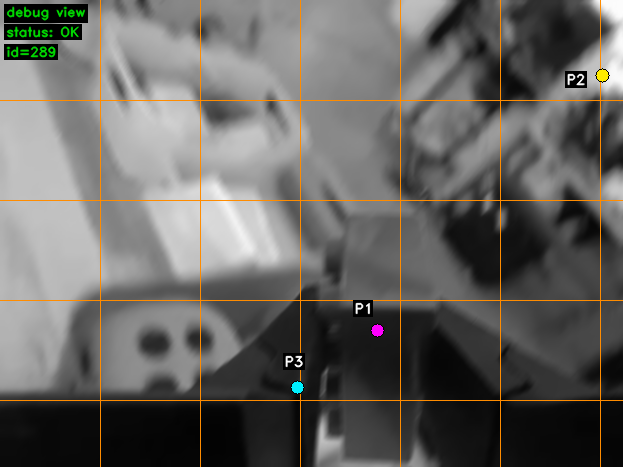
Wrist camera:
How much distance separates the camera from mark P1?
3.2 in.
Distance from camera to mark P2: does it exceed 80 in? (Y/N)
Y.
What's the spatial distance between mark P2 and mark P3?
137.2 in.
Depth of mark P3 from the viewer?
2.4 in.
